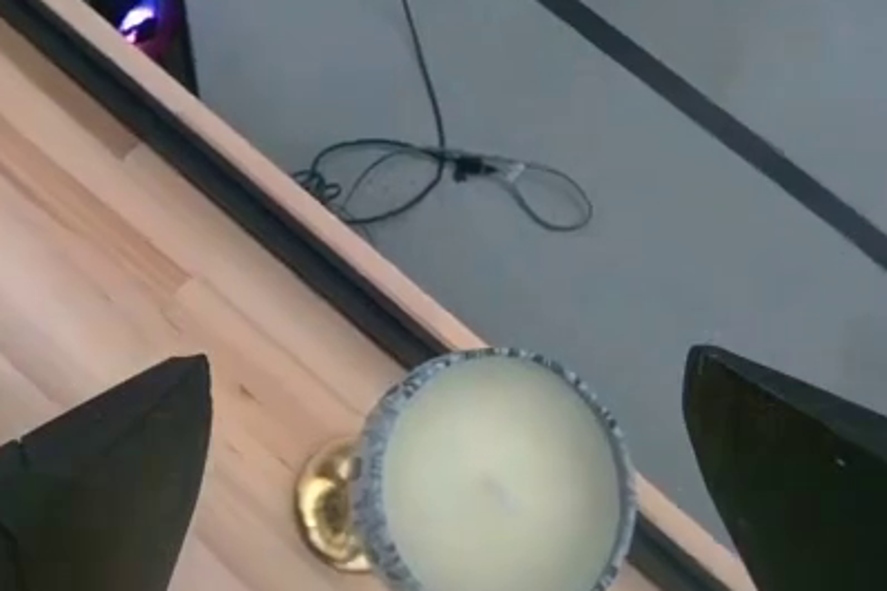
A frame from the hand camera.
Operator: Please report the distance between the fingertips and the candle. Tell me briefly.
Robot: roughly 58 millimeters
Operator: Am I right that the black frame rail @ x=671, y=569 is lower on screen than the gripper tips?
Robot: Yes.
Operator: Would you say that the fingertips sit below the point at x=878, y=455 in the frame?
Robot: No.
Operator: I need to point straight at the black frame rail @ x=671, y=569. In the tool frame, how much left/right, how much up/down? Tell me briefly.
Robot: The gripper should go 133 millimeters right and 220 millimeters down.
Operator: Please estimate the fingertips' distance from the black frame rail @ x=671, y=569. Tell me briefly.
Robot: Something like 318 millimeters.
